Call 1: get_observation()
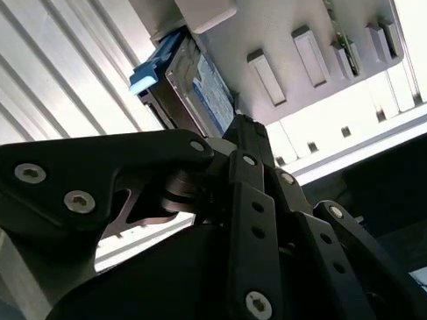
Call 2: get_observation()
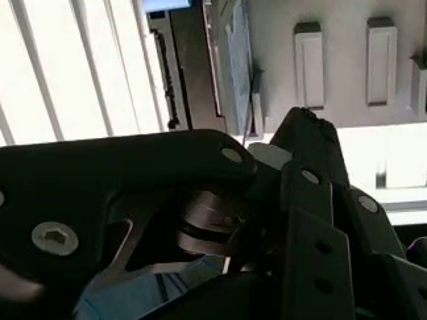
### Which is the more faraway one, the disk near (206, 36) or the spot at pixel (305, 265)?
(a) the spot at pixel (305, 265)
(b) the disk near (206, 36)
b

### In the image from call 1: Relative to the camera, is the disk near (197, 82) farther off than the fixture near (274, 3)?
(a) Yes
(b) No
b

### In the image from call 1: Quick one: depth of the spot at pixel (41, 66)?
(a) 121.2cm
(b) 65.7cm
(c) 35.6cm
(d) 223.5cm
c

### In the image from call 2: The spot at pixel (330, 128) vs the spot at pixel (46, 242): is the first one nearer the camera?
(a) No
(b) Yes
a

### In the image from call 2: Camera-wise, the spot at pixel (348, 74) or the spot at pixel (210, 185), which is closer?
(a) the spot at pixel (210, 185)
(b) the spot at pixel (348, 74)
a

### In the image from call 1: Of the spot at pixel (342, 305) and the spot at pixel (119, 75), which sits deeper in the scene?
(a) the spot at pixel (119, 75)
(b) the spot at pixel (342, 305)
a

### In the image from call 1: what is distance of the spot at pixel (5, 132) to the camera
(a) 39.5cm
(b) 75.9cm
a

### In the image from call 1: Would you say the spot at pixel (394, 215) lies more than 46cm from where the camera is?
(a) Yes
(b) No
a

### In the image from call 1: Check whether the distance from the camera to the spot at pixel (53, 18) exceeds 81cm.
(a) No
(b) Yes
a

